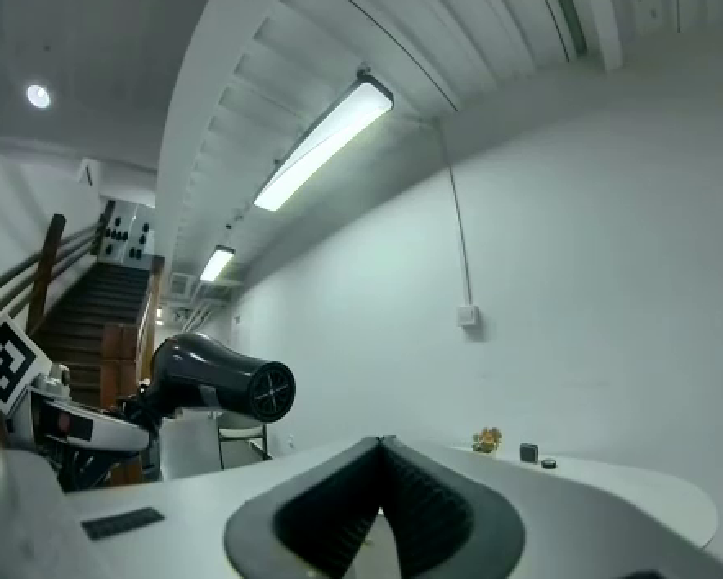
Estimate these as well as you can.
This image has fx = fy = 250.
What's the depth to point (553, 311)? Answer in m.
Looks like 0.764 m.
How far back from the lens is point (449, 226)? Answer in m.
Somewhere near 1.182 m.
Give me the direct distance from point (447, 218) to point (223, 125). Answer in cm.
Around 148.5 cm.
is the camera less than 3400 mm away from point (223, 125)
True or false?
true
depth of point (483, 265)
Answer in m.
The camera is 1.016 m from point (483, 265).
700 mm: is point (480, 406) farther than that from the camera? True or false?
true
